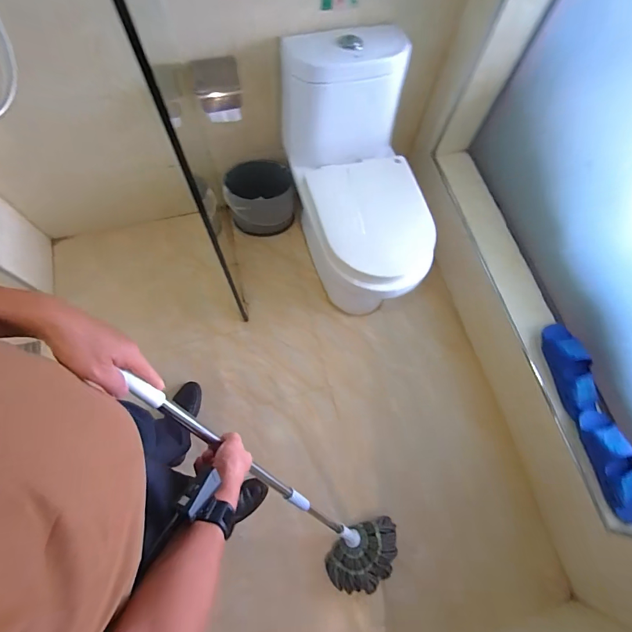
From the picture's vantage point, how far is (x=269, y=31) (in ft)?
3.310

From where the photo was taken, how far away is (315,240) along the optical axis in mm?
1577

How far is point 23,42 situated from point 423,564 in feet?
6.855

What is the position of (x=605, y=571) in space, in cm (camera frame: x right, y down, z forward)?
(87.8, 77.4, 109.7)

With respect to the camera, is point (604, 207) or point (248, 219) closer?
point (604, 207)

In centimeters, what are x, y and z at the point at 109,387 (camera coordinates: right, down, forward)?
(-24.7, 8.5, 43.3)

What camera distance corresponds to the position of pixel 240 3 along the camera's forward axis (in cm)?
93.8

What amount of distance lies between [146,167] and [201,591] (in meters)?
1.416

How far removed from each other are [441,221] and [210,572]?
1.424m

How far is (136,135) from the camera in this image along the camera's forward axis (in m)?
1.262

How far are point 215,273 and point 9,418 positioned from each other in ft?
4.453

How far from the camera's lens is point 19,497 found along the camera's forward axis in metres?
0.232

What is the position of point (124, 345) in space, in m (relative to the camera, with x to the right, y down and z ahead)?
(-0.235, 0.037, 0.444)

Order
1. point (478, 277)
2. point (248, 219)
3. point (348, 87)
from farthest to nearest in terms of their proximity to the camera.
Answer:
point (248, 219) > point (478, 277) > point (348, 87)

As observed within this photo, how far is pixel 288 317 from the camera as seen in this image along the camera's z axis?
1561mm

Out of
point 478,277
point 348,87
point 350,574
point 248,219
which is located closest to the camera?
point 348,87

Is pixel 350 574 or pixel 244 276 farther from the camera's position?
pixel 244 276

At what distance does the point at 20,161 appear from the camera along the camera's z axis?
1.320 meters

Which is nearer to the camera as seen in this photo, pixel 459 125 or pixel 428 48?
pixel 428 48

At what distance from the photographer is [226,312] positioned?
1529mm

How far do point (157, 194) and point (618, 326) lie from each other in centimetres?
172.5

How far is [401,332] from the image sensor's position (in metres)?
1.537

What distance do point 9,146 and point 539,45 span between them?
5.800 ft
